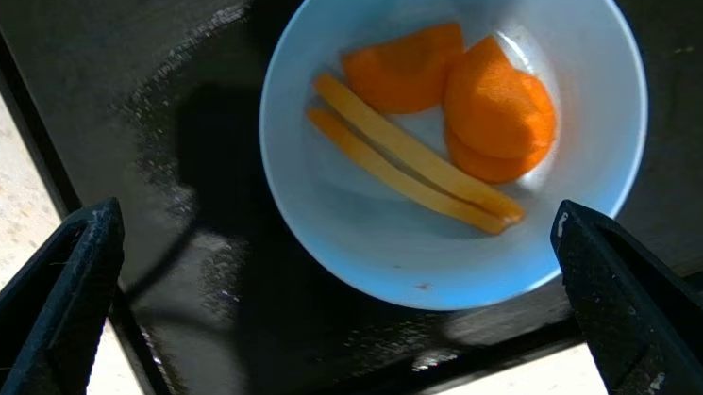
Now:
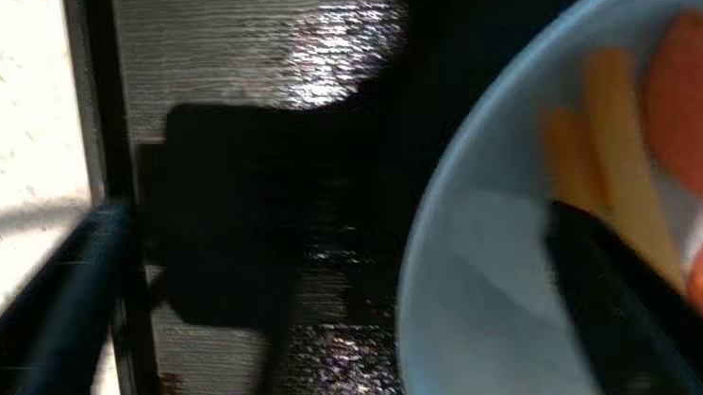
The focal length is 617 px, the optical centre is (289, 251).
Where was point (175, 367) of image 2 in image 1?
[150, 321]
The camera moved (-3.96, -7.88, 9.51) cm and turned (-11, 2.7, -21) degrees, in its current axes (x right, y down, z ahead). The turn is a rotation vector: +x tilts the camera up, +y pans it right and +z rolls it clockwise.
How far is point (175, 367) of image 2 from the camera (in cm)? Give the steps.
Match in image 1: (150, 321)
Lens distortion: small
Without the rotation = (150, 321) rotated by (11, -2.7, 21) degrees = (124, 144)
Shift in y = 144 - 367 = -223 px
Pixels from centre = 144 - 251 = -107 px
Depth = (focal length * move down - pixels from centre * move ahead) / shift = (617 * (-7.88) - (-107) * 9.51) / (-223) = (-4861.96 - (-1017.57)) / (-223) = -3844.39 / (-223) = 17.2 cm
